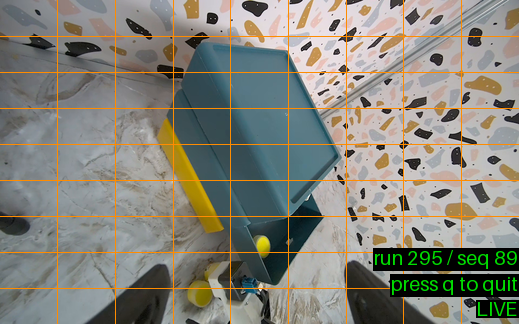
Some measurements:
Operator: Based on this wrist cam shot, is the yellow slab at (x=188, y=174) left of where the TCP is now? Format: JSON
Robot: {"answer": true}
